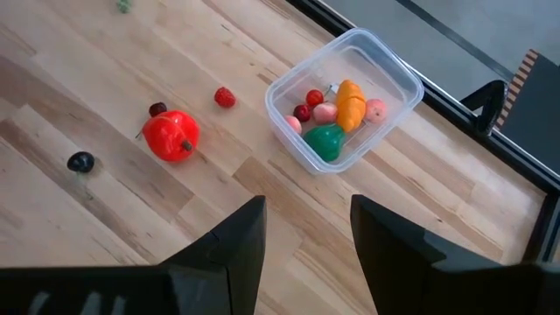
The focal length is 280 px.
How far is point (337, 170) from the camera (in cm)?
29.0
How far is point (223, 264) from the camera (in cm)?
5.8
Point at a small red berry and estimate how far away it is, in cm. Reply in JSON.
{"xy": [224, 97], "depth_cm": 36.7}
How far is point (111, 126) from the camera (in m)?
0.351
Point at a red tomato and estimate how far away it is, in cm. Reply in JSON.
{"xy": [170, 130], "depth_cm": 30.9}
